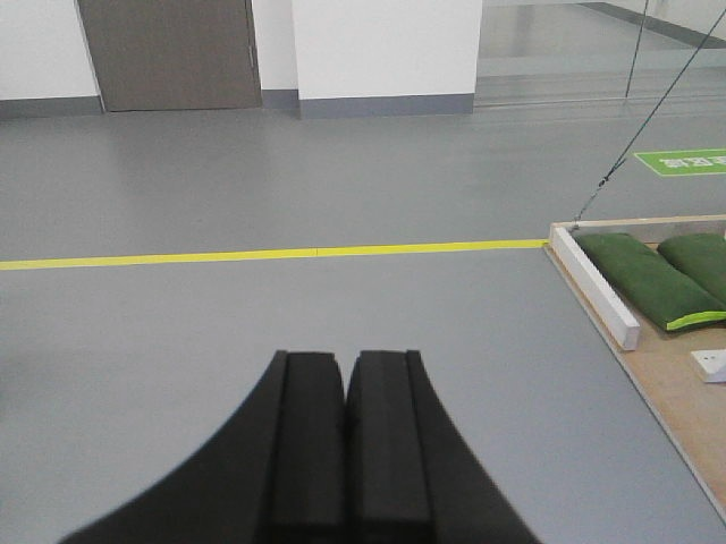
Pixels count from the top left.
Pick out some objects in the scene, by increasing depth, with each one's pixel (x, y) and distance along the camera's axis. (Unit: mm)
white block: [711, 364], 1290 mm
white block: [619, 322], 1393 mm
green fabric bag: [673, 300], 1427 mm
green fabric bag: [702, 257], 1595 mm

